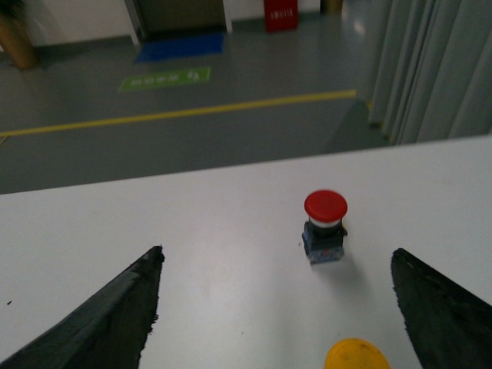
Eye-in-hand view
Across and up/down, how far is the yellow button near column 350, row 353 from where the TCP is pointing (m)? Digits only. Count right and down as positive.
=> [0.057, 0.114]
If the gripper were to line up with the red button near column 325, row 205, would it shift left or right?
=> right
Along the approach axis, how far is the red button near column 325, row 205 ahead of the jaws (m)? Digits only.
=> 0.162
Distance of the yellow button near column 350, row 353 from the lens (m)? Digits only.
=> 0.189
